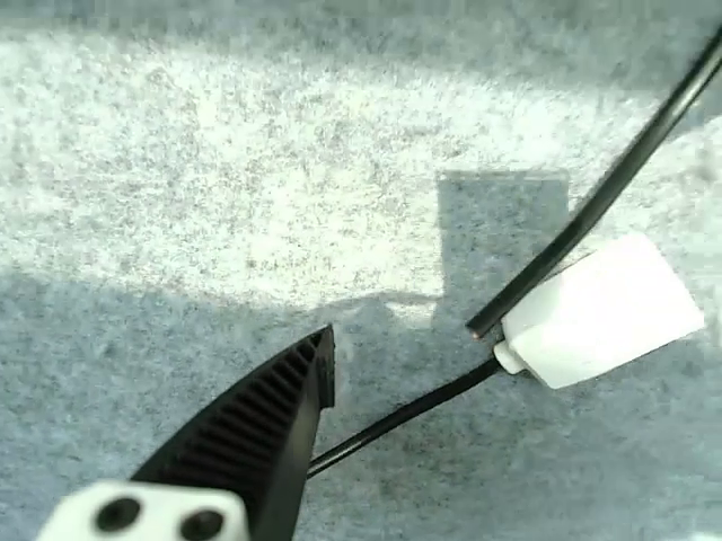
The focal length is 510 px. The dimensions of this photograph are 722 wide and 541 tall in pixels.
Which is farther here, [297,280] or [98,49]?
[297,280]

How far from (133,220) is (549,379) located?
0.136m

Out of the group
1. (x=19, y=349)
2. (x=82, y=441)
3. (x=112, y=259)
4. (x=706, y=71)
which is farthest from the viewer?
(x=82, y=441)

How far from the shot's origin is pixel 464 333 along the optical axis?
173 millimetres

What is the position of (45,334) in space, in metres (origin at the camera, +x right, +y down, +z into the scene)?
(-0.112, 0.022, 0.181)

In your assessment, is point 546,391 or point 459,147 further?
point 546,391

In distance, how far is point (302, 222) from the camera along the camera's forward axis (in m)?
0.154

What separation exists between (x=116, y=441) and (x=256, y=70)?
161 millimetres

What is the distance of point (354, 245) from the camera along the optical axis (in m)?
0.157

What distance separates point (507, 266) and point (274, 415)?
9.1cm

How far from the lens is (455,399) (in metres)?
0.191

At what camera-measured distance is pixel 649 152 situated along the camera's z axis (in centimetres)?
13.7

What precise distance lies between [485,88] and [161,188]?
0.095 meters

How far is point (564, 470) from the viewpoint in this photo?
0.210 m

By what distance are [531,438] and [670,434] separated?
0.052 m

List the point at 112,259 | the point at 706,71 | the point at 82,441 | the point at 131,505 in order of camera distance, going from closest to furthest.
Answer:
1. the point at 131,505
2. the point at 706,71
3. the point at 112,259
4. the point at 82,441

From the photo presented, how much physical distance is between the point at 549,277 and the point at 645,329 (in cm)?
3.0

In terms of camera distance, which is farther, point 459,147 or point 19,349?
point 19,349

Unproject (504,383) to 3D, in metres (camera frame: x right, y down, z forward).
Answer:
(0.052, 0.041, 0.186)

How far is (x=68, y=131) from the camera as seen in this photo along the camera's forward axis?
14.2cm

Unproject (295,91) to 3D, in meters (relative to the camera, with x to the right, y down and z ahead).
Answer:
(-0.018, -0.047, 0.134)

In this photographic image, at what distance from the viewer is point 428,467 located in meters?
0.212

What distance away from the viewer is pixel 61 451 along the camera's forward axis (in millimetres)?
214
